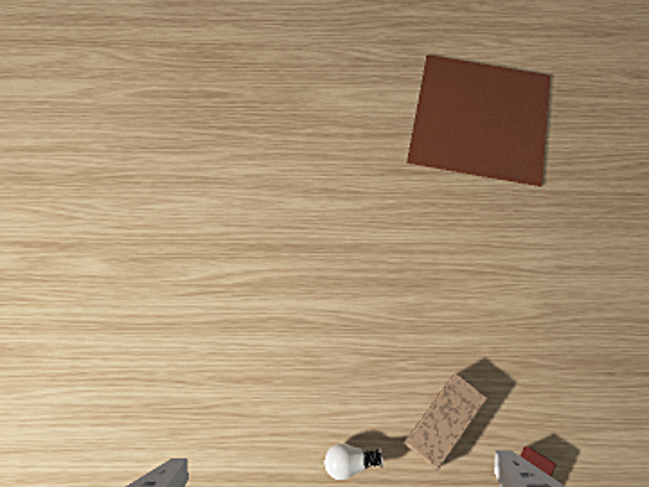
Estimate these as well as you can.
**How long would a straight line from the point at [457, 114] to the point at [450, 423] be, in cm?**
24.1

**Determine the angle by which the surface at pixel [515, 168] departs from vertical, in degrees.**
90

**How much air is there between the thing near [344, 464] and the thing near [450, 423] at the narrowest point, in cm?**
1.5

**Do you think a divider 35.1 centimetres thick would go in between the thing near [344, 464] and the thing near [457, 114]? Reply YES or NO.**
NO.

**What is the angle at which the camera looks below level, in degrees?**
69

